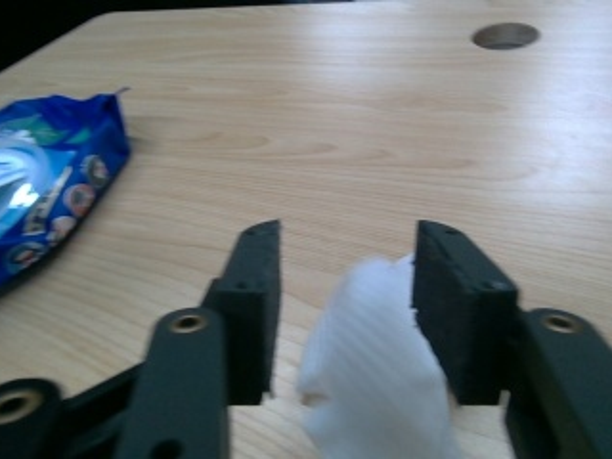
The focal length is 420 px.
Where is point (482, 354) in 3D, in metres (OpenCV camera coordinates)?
(0.031, 0.022, 0.072)

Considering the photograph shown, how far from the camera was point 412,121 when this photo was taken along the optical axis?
0.886 feet

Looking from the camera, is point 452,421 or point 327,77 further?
point 327,77

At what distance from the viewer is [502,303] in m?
0.070

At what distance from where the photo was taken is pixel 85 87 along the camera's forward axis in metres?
0.424

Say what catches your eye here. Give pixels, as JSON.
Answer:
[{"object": "white wipe", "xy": [370, 373]}]

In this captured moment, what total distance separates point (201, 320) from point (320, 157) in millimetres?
205

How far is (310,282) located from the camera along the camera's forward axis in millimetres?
198

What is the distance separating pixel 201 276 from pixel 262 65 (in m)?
0.235

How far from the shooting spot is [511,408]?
0.070m

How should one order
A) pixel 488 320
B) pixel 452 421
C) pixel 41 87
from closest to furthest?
1. pixel 488 320
2. pixel 452 421
3. pixel 41 87

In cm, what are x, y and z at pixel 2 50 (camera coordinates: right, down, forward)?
(-67.5, -39.9, 93.3)

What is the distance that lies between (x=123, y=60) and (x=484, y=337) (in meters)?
0.490

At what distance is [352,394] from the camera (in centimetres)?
12.1

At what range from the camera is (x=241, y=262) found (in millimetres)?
81

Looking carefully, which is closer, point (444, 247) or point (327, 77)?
point (444, 247)

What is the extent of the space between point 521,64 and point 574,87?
0.148 ft

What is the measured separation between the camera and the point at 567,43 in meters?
0.298
